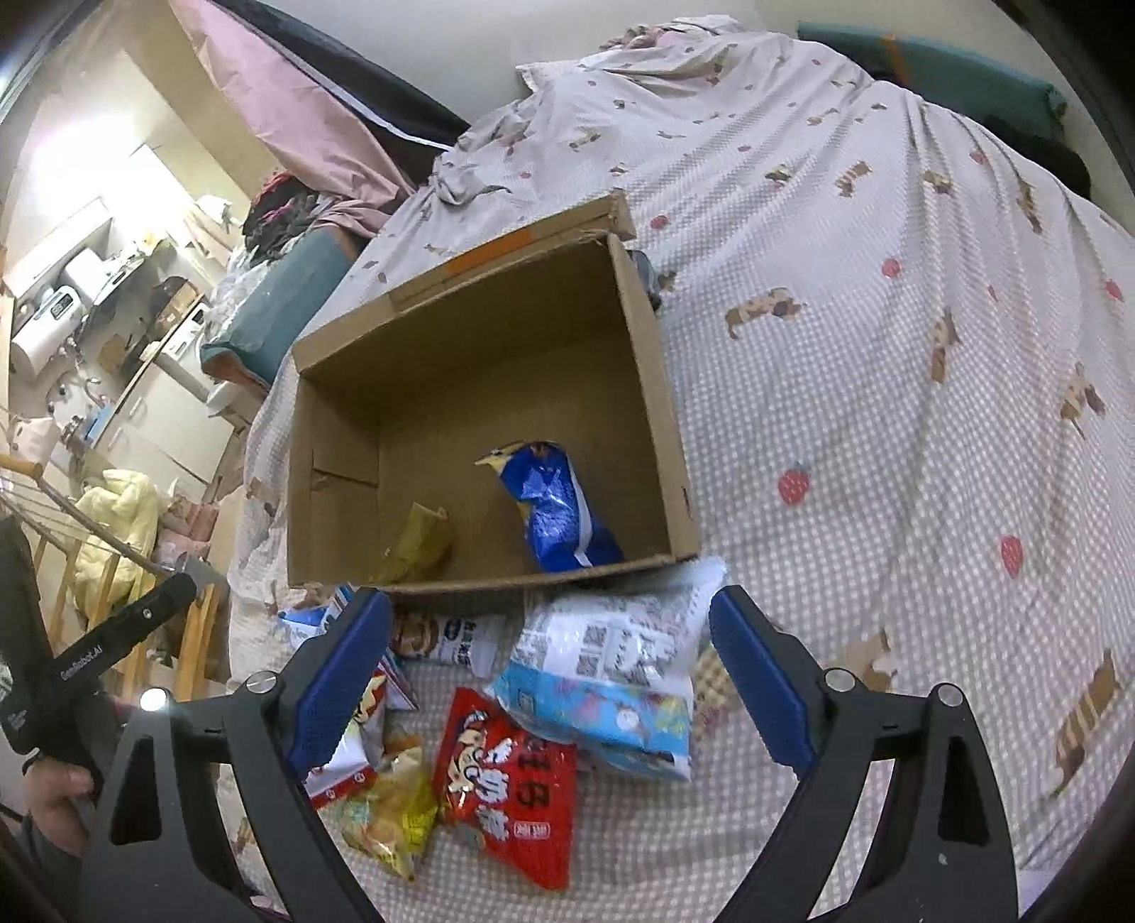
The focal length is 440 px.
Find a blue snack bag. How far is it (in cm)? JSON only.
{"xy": [554, 505], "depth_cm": 25.2}
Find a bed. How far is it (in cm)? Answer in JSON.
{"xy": [887, 398], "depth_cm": 21.8}
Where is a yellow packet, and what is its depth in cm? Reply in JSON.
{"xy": [419, 544], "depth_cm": 27.6}
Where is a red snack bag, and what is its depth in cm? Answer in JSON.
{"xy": [508, 789], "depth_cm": 18.0}
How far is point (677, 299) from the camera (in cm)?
37.1
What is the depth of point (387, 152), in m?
0.975
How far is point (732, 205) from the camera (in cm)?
39.4
